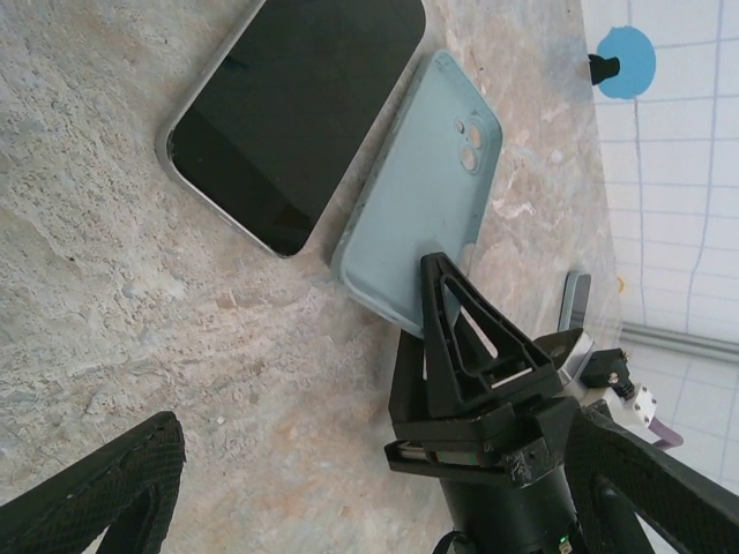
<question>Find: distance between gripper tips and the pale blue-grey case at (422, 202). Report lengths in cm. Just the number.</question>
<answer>17.2</answer>
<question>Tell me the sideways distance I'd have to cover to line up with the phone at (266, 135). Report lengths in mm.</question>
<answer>left: 39</answer>
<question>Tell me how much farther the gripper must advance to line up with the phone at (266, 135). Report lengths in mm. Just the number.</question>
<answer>102</answer>
